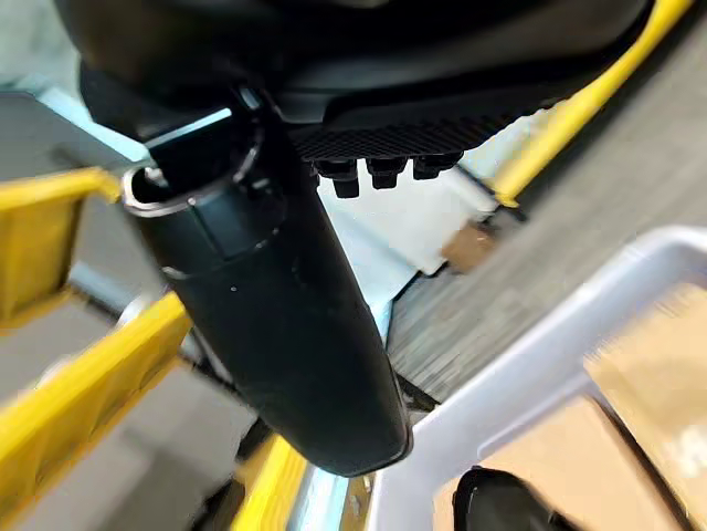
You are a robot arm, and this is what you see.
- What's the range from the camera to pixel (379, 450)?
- Close to 3.5 inches.
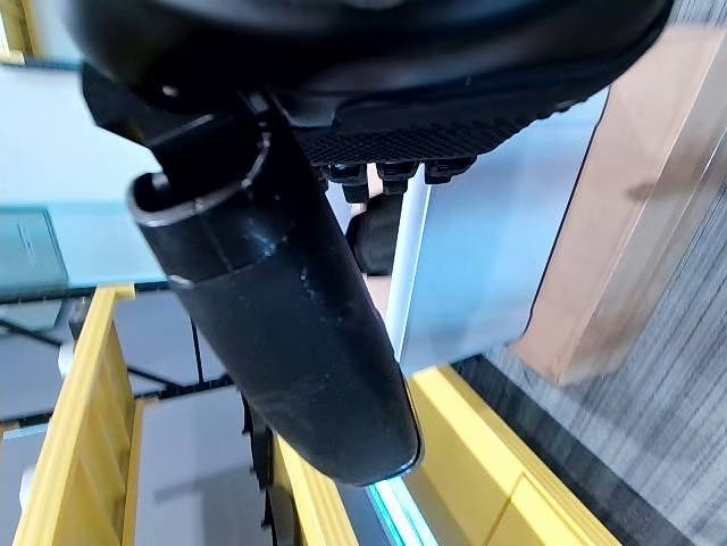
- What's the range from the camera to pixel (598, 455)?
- Close to 28.0 inches.
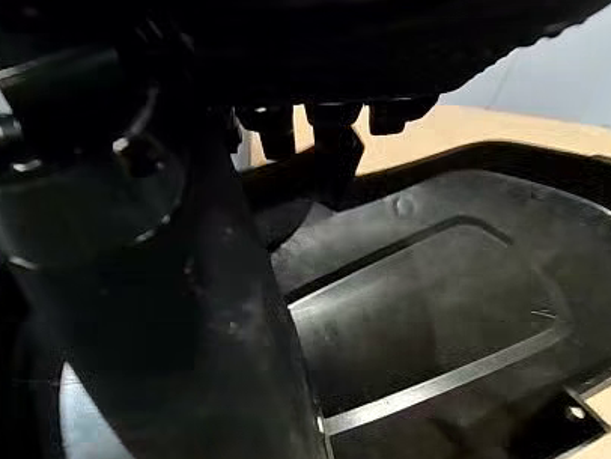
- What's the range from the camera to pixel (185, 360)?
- Close to 2.5 inches.
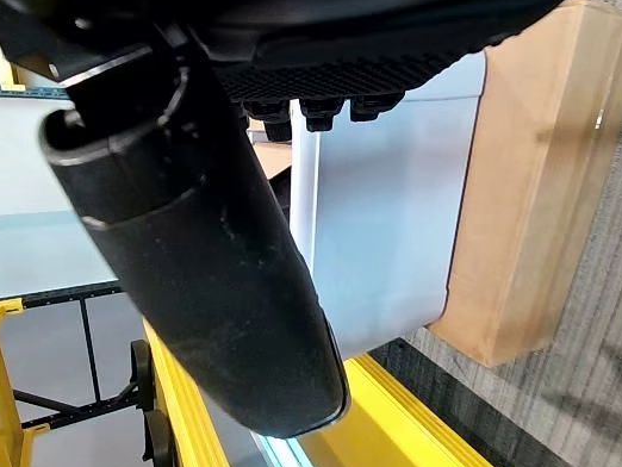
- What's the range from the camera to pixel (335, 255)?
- Close to 18.1 inches.
